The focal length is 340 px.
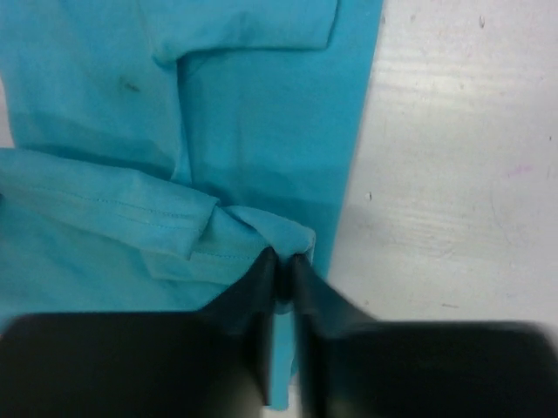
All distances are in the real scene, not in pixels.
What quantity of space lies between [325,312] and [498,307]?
0.163 meters

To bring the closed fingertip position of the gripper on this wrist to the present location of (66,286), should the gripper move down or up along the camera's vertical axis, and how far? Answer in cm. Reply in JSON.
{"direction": "down", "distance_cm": 2.6}

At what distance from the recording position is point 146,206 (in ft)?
0.521

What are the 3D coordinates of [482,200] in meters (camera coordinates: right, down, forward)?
(0.103, -0.007, 0.178)

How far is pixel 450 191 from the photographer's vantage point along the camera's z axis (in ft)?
0.585

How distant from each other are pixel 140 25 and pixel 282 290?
14.4cm

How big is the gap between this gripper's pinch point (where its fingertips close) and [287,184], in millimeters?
48

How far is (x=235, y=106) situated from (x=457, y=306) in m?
0.167

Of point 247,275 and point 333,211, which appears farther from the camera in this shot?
point 333,211

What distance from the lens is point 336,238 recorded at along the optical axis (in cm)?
19.4

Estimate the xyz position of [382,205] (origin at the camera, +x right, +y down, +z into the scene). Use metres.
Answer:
(0.052, -0.005, 0.185)

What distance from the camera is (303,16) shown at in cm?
15.0

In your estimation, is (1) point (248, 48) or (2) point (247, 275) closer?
(2) point (247, 275)

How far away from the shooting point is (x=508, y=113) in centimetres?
16.3

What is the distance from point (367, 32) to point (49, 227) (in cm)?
20.1

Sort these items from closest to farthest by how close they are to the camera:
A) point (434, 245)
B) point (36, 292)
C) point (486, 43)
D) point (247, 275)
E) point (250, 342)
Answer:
point (250, 342), point (247, 275), point (486, 43), point (434, 245), point (36, 292)

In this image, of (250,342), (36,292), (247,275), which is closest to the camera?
(250,342)

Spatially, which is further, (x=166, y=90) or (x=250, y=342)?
(x=166, y=90)

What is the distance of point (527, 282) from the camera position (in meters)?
0.189

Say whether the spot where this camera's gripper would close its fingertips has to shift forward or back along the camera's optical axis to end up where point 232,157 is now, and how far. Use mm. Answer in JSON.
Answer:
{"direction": "forward", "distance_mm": 32}

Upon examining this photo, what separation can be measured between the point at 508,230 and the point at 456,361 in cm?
18.2

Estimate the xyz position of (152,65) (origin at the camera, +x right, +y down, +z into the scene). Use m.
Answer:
(-0.066, -0.074, 0.169)

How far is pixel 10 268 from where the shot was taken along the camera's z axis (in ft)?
0.685

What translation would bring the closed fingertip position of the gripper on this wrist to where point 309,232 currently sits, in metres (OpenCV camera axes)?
(0.012, -0.010, 0.002)

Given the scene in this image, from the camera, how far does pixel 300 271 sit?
117 mm

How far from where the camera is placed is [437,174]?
177mm

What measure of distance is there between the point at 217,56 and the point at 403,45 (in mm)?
89
